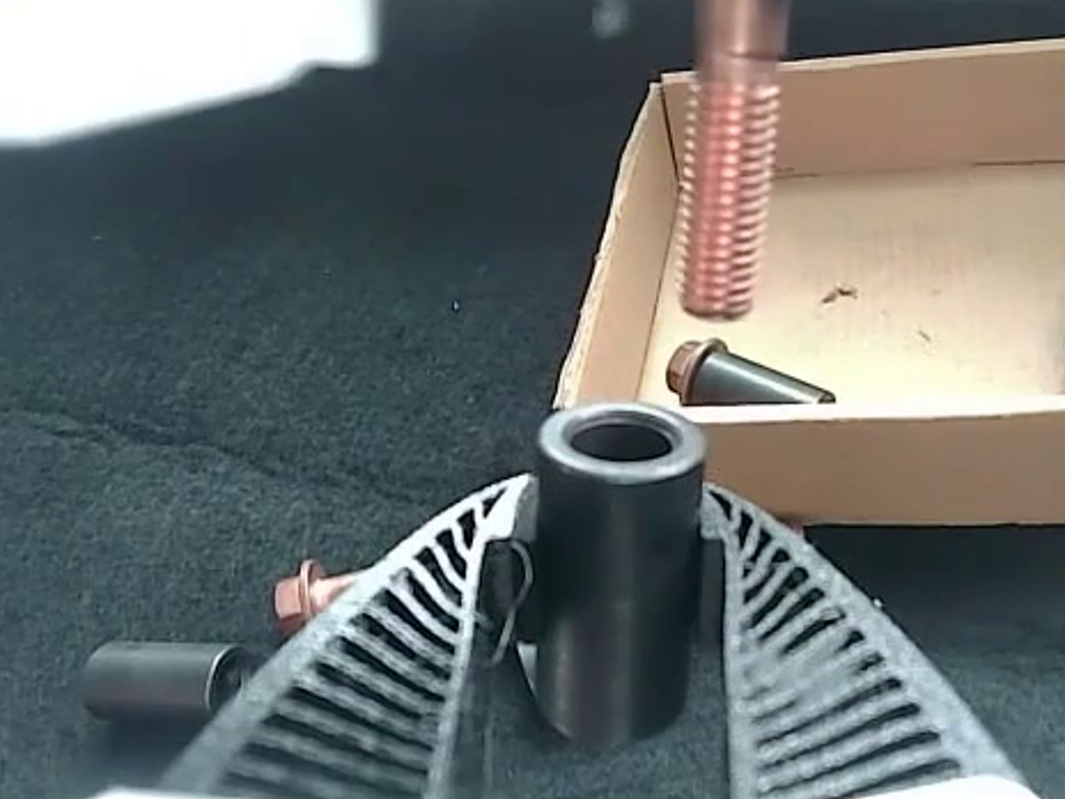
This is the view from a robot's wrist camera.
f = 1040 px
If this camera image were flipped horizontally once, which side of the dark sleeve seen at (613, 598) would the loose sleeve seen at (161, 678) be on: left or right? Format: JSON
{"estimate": "right"}

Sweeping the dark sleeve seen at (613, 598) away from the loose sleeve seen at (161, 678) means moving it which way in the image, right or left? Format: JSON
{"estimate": "right"}

